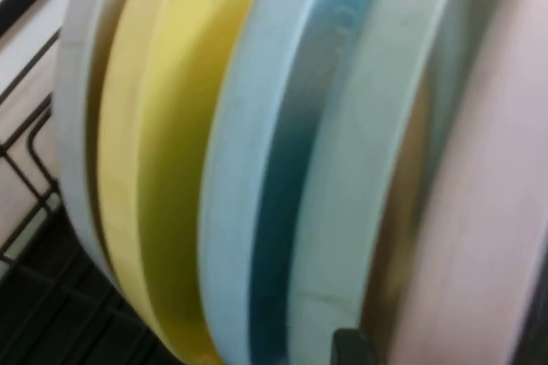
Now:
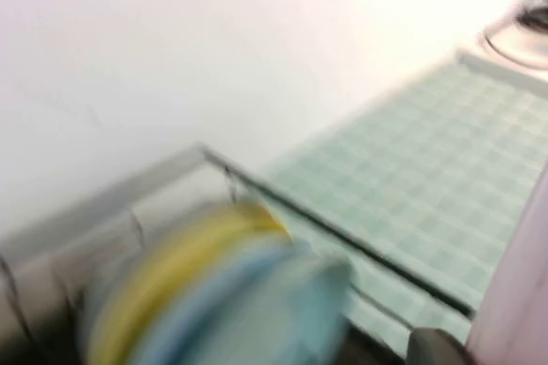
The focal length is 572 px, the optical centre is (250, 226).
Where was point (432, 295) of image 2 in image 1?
out of view
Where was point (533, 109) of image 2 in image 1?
out of view
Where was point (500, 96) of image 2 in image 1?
out of view
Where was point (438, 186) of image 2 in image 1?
out of view
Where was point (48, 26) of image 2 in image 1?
out of view
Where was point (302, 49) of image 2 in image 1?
out of view
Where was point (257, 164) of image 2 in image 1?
out of view
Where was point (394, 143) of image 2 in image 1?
out of view
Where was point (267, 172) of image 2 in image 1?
out of view
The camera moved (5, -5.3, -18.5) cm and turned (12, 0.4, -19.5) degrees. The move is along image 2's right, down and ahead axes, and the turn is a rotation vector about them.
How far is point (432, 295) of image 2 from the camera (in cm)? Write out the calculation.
Same point in image 1: out of view, so can't triangulate
Depth by eye ≈ 59.5 cm
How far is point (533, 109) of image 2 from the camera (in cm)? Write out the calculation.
Same point in image 1: out of view, so can't triangulate
Depth by eye ≈ 92.4 cm
